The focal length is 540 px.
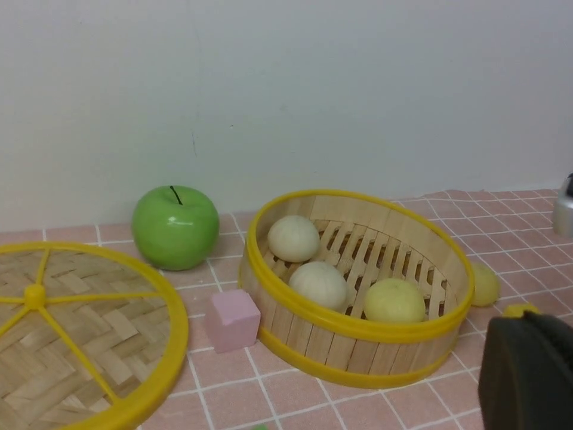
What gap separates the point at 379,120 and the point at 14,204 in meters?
0.406

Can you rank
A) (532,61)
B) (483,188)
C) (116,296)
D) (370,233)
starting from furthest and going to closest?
(483,188) > (532,61) > (370,233) > (116,296)

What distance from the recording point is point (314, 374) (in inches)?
17.86

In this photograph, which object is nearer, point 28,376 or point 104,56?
point 28,376

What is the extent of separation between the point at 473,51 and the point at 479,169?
19.7cm

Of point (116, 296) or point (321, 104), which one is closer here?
point (116, 296)

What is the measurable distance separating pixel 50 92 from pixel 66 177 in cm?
8.6

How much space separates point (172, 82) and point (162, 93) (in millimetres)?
15

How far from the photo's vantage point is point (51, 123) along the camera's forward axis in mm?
497

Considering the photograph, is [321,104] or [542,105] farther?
[542,105]

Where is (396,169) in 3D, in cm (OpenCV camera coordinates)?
(14.6, -6.0, 71.3)

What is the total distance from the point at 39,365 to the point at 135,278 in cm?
12.2

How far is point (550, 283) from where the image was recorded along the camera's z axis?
67.4 cm

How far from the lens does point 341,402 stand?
1.423ft

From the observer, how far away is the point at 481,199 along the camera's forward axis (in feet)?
2.785

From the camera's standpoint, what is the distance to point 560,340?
10.2cm

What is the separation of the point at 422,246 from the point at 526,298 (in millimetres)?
169

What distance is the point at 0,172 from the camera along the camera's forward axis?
0.504m

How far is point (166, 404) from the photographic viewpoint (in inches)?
15.73

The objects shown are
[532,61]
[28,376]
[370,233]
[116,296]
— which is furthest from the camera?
[532,61]

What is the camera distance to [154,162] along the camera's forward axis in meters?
0.560

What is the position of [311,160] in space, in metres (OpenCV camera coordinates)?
(0.030, -0.065, 0.643)

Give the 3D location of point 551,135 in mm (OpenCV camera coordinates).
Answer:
(407, -121, 813)
